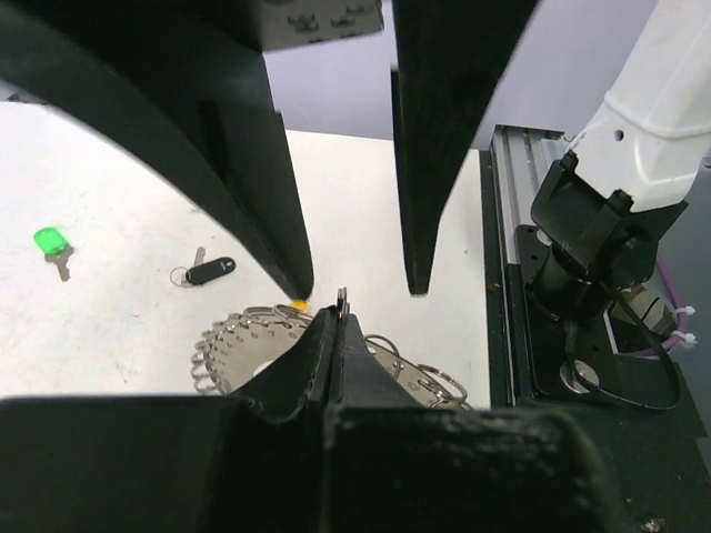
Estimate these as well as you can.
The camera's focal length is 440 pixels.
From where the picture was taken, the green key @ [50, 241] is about 44.4 centimeters away.
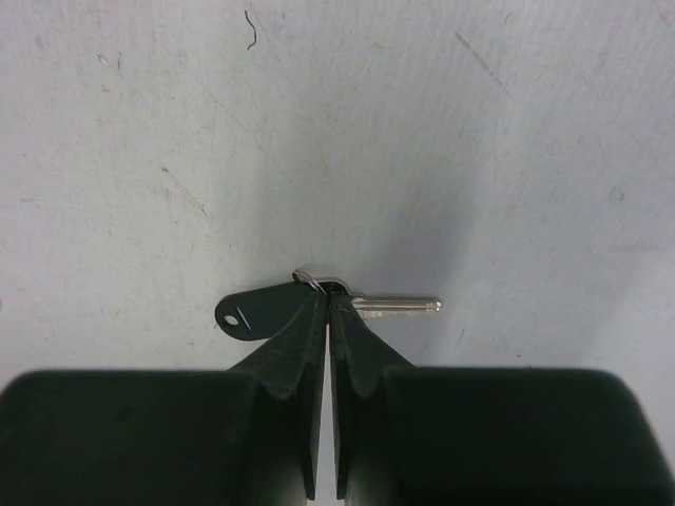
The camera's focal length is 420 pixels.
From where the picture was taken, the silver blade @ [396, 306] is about 15.3 centimeters away.
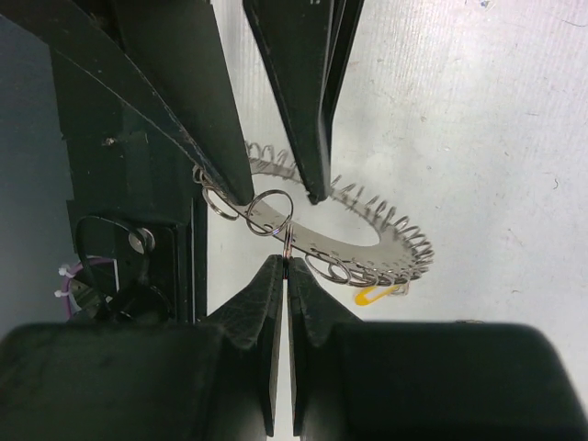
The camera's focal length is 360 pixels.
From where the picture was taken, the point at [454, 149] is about 31.5 centimeters away.
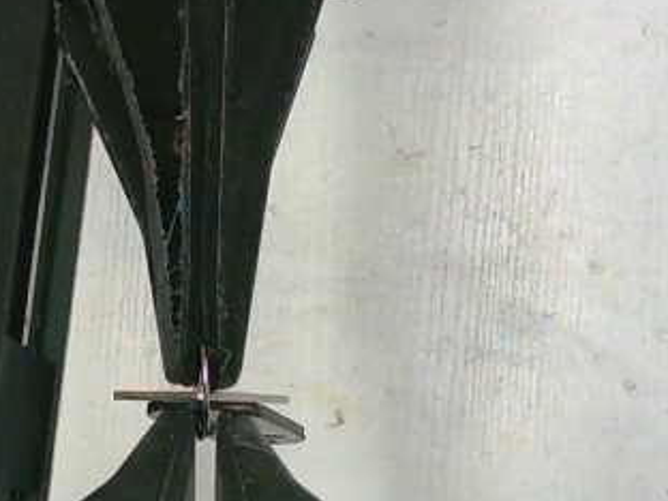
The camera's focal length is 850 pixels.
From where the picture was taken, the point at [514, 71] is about 33.5 centimeters away.
